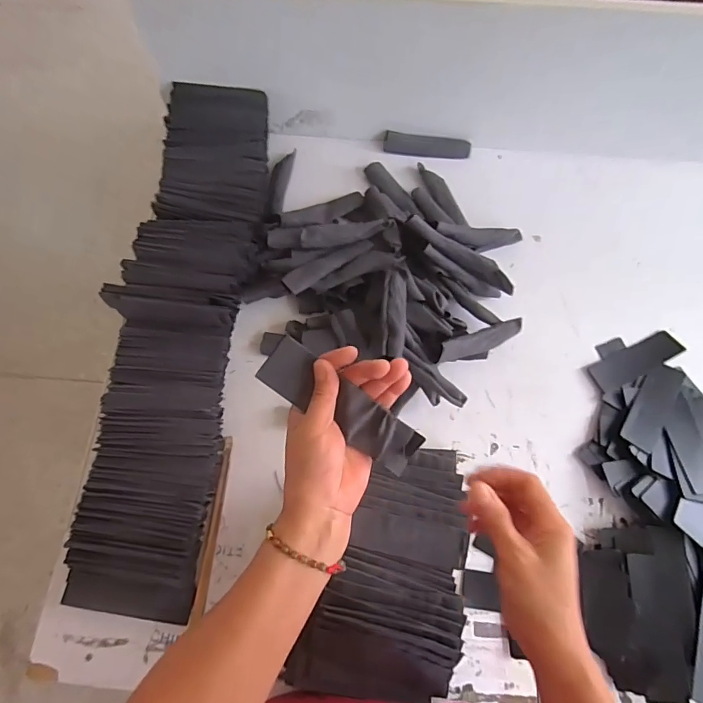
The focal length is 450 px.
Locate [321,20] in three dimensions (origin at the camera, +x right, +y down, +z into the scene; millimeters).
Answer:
(-59, -642, 867)

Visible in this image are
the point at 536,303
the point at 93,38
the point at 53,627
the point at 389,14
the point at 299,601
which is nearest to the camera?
the point at 299,601

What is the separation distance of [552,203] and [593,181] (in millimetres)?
75

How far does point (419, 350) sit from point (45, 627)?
592 mm

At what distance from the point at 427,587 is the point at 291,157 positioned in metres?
0.720

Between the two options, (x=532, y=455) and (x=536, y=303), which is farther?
(x=536, y=303)

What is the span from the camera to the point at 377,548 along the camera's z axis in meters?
0.523

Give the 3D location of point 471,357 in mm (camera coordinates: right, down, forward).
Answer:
(167, 8, 624)

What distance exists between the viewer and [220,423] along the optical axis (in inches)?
24.53

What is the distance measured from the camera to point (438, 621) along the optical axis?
0.488 meters

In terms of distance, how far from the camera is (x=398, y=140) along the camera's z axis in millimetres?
814

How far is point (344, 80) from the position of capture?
0.946 m

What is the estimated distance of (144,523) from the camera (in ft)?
1.883

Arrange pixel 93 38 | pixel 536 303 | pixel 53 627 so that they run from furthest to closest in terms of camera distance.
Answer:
pixel 93 38
pixel 536 303
pixel 53 627

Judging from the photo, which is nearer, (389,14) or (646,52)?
(646,52)

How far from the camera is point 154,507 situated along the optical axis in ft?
1.896

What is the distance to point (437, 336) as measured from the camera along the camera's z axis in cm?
63.5

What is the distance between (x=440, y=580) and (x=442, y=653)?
0.069 meters

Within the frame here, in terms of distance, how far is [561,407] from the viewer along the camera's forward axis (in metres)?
0.667

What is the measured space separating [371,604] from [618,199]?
72.8cm

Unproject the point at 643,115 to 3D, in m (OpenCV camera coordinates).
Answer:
(0.519, -0.421, 0.797)

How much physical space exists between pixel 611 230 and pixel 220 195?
63.8 centimetres
